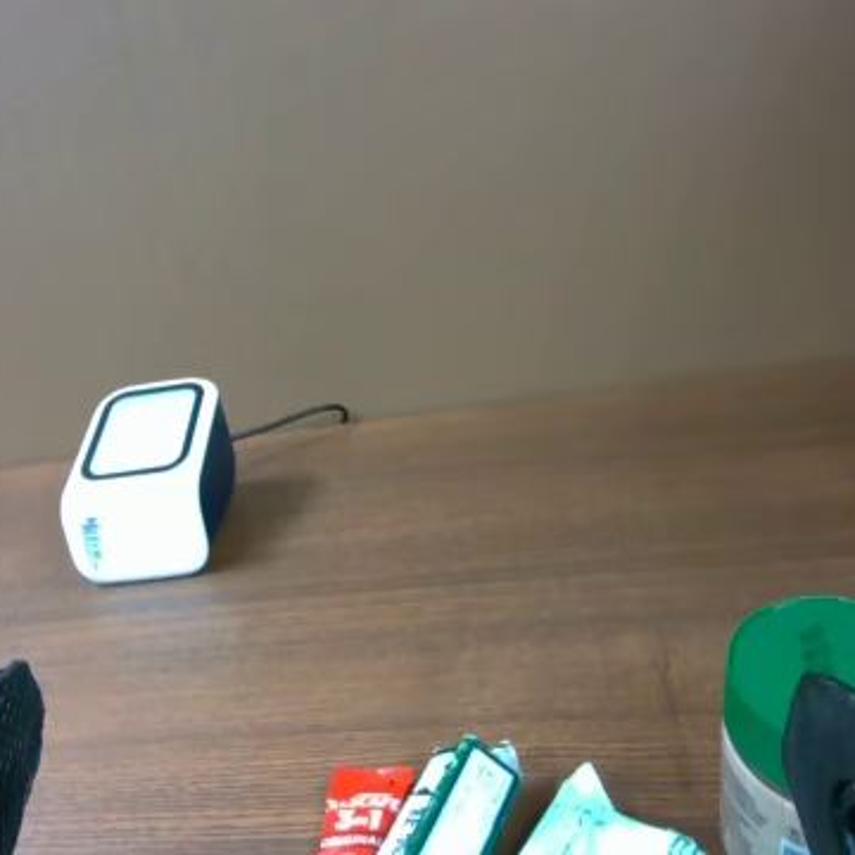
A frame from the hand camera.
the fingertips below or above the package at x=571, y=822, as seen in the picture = above
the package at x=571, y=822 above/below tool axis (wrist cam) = down: 6.1 in
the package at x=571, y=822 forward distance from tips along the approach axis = 4.1 in
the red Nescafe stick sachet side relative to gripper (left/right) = left
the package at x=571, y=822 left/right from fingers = right: 2.0 in
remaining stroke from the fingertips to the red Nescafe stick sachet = 5.1 in
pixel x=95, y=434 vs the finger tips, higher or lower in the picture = higher
